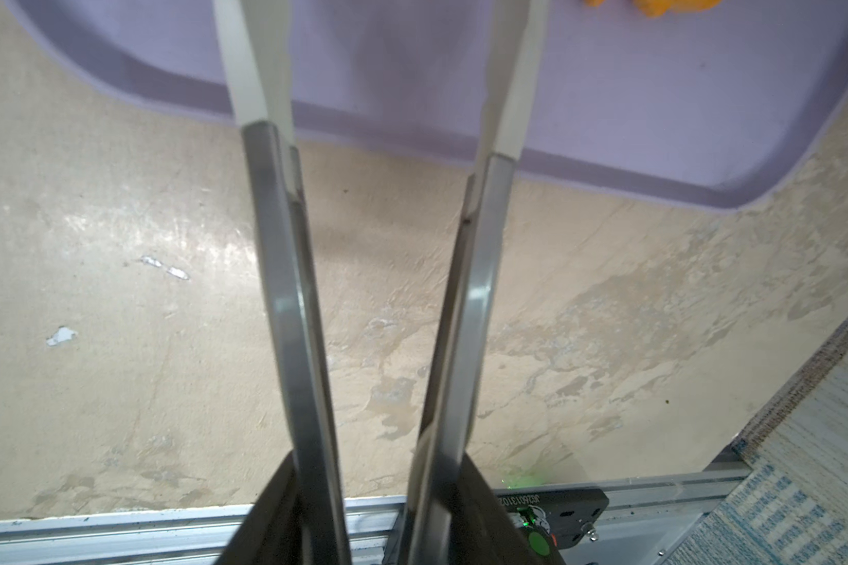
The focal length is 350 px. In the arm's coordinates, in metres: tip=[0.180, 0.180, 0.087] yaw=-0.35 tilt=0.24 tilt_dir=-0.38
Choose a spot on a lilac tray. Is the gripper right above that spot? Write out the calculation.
Lilac tray: at (683, 107)
Spot straight below the gripper: (340, 313)
Error right in the image ≈ 0.156 m
Error up in the image ≈ 0.081 m
Image right, in the arm's axes = (cos(yaw), sin(yaw)) = (cos(-0.35), sin(-0.35)) = (0.939, -0.343)
Image up, in the arm's axes = (-sin(yaw), cos(yaw)) = (0.343, 0.939)
Move = error right · image right + error up · image up = 0.156 · (0.939, -0.343) + 0.081 · (0.343, 0.939) = (0.174, 0.023) m
Goal = tip + move = (0.180, 0.180) + (0.174, 0.023) = (0.354, 0.203) m
Length of the move = √(0.174² + 0.023²) = 0.176 m
Lined up (within 0.02 m)? 0.176 ≥ 0.02, so no
